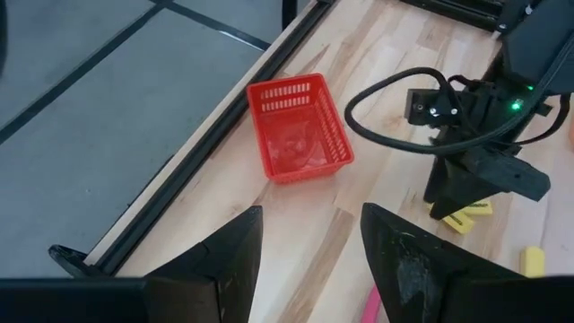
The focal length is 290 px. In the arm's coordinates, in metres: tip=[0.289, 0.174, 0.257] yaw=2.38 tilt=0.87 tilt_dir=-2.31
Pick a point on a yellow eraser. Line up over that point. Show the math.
Yellow eraser: at (533, 254)
Where the gripper would land: (304, 294)
Gap right in the image ≈ 0.291 m
Gap up in the image ≈ 0.044 m
Image right, in the arm's axes = (cos(yaw), sin(yaw)) = (cos(2.38), sin(2.38)) = (-0.724, 0.690)
Image up, in the arm's axes = (-sin(yaw), cos(yaw)) = (-0.690, -0.724)
Move = gap right × image right + gap up × image up = 0.291 × (-0.724, 0.690) + 0.044 × (-0.690, -0.724) = (-0.241, 0.169) m
Goal = tip + move = (0.289, 0.174) + (-0.241, 0.169) = (0.048, 0.343) m
Distance to move = √((-0.241)² + 0.169²) = 0.294 m
Already lined up (within 0.02 m)? 0.294 ≥ 0.02, so no
